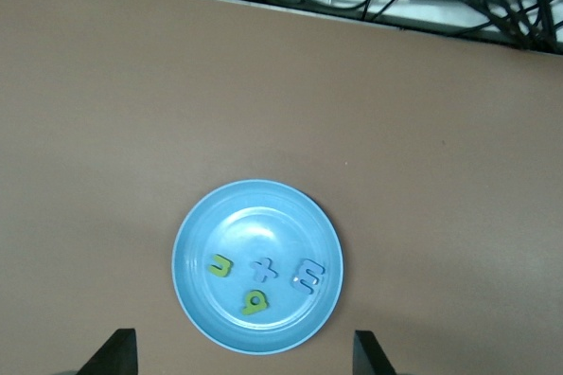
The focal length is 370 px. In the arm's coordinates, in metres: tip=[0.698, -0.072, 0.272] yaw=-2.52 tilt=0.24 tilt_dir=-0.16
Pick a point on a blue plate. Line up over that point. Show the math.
Blue plate: at (257, 256)
Where the gripper would land: (298, 283)
Offset right in the picture ≈ -0.049 m
Offset up in the picture ≈ 0.031 m
Picture right, in the arm's axes = (cos(yaw), sin(yaw)) = (cos(-2.52), sin(-2.52)) = (-0.813, -0.582)
Picture up, in the arm's axes = (-sin(yaw), cos(yaw)) = (0.582, -0.813)
Move = offset right × picture right + offset up × picture up = -0.049 × (-0.813, -0.582) + 0.031 × (0.582, -0.813) = (0.058, 0.003) m
New position = tip + move = (0.698, -0.072) + (0.058, 0.003) = (0.756, -0.069) m
Distance to move = √(0.058² + 0.003²) = 0.058 m
Already lined up (within 0.02 m)? 0.058 ≥ 0.02, so no
